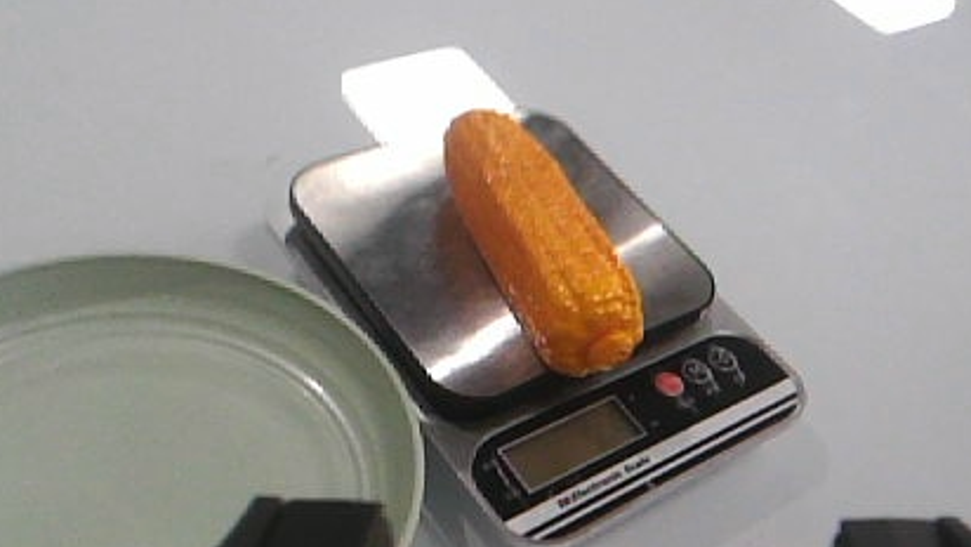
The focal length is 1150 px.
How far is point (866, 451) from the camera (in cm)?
48.3
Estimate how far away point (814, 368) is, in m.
0.512
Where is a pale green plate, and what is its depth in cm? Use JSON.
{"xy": [83, 416], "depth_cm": 40.9}
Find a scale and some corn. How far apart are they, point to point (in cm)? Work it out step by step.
Scale: at (559, 456), depth ≈ 41.8 cm
Corn: at (547, 251), depth ≈ 41.7 cm
Offset in the image plane ≈ 7.4 cm
Depth offset = 41.8 − 41.7 = 0.1 cm
Distance = √(offset in the image plane² + depth offset²) = √(7.4² + 0.1²) = 7.4 cm
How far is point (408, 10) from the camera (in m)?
0.651
